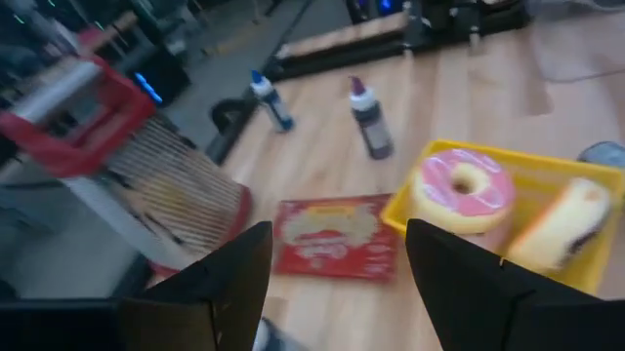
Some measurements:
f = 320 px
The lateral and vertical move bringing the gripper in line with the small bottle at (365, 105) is 4.9 centimeters right and 0.9 centimeters up.
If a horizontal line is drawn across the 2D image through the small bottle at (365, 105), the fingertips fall below it.
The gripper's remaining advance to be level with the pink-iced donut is 16.4 centimeters.
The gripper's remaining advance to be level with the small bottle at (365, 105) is 28.4 centimeters.
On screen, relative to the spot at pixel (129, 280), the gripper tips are higher.
